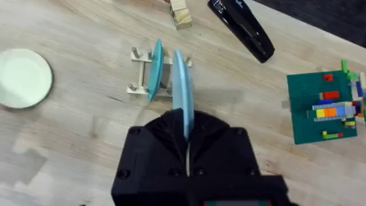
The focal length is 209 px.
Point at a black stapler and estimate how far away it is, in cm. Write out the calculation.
Position in the image: (243, 26)
Endpoints: (234, 34), (253, 16)
Apparent size = sqrt((253 - 234)^2 + (34 - 16)^2) = 26 px
Actual size ≈ 5.8 cm
Depth = focal length * actual size / apparent size = 209 * 5.8 / 26 = 46.6 cm
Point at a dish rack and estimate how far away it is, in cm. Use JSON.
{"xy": [143, 72], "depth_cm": 43.3}
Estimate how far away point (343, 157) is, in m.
0.495
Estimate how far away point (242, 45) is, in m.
0.473
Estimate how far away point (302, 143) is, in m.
0.482
